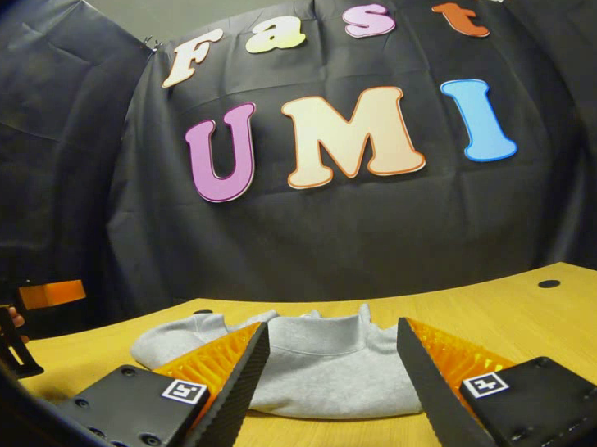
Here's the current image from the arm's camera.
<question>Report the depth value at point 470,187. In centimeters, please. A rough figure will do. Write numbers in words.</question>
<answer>fifty-eight centimetres</answer>
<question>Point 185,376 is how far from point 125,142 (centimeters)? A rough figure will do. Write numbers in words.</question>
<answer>one hundred six centimetres</answer>
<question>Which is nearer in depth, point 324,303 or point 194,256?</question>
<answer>point 324,303</answer>
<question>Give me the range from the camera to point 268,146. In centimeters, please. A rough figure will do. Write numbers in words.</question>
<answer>seventy-two centimetres</answer>
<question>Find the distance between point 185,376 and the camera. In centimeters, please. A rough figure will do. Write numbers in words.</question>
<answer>eight centimetres</answer>
